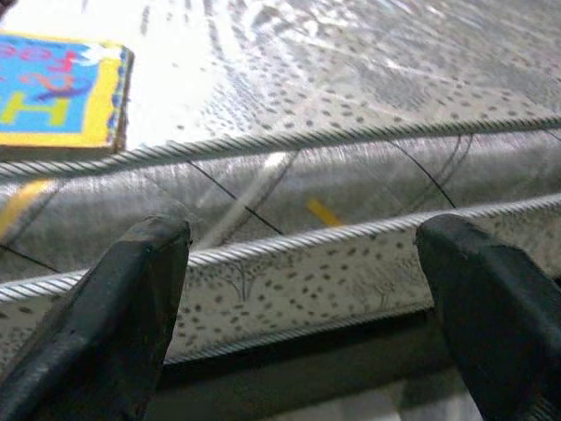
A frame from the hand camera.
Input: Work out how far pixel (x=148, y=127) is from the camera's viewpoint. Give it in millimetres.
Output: approximately 262 mm
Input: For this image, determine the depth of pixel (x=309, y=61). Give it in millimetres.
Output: approximately 369 mm
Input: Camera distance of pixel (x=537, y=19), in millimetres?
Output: approximately 565 mm
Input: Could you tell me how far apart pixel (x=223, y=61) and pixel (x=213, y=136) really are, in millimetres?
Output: approximately 130 mm
